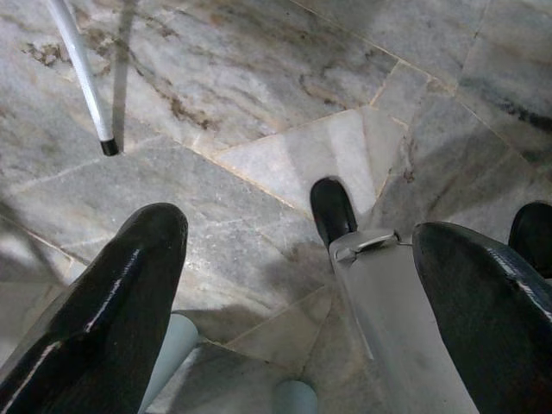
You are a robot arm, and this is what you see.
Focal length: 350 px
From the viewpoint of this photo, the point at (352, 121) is 619 mm away.
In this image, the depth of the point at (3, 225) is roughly 692 mm.
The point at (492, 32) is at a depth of 588 mm.
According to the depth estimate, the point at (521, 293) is 63 mm from the camera.
